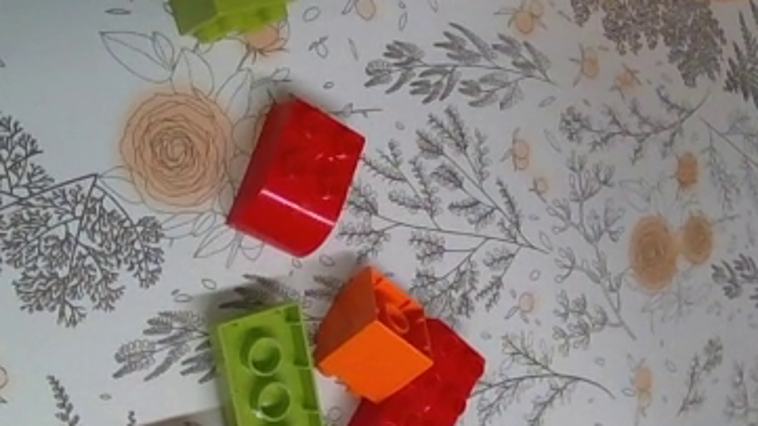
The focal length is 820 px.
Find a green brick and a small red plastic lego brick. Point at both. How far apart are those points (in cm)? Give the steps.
Green brick: at (269, 403), depth ≈ 28.4 cm
Small red plastic lego brick: at (307, 154), depth ≈ 28.3 cm
Gap in the image plane ≈ 8.8 cm
Depth gap = 28.4 - 28.3 = 0.1 cm
Straight-line distance = √(gap in the image plane² + depth gap²) = √(8.8² + 0.1²) = 8.8 cm
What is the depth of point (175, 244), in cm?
27.3
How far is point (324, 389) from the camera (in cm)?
30.4
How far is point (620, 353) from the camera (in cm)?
40.9
